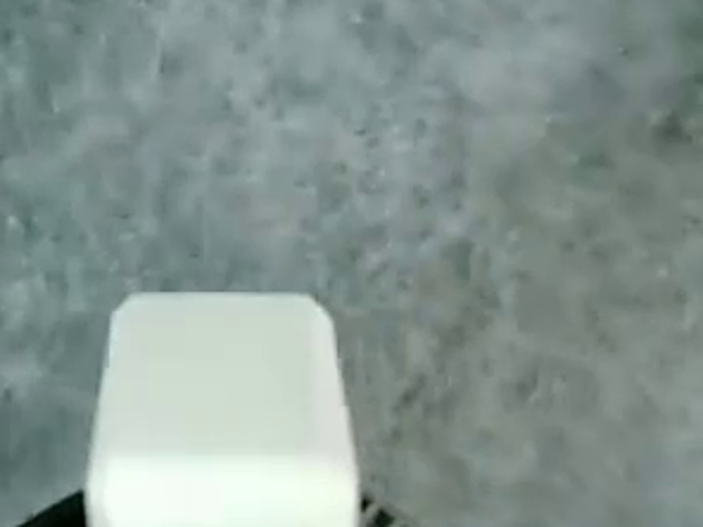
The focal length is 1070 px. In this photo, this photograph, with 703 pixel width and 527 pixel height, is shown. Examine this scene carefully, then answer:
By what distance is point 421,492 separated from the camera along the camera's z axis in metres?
0.151

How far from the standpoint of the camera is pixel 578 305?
0.460ft

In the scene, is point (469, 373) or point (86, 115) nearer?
point (86, 115)

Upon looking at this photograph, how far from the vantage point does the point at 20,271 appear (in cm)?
12.2

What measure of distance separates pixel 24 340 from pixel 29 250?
0.041 feet

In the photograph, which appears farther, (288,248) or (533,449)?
(533,449)

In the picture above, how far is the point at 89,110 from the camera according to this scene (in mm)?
114

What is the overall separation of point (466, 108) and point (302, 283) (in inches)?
1.10

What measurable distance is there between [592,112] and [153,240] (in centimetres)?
5.2

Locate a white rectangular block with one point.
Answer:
(219, 523)

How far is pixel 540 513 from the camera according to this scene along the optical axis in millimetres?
158

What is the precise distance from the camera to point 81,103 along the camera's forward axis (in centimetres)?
11.3

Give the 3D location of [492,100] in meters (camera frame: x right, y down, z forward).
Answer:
(0.015, -0.018, 0.123)

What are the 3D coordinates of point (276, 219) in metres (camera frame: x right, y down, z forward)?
(-0.009, -0.005, 0.125)

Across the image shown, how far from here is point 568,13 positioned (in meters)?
0.119

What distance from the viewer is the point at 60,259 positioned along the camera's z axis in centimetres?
12.2

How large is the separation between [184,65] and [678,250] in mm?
66
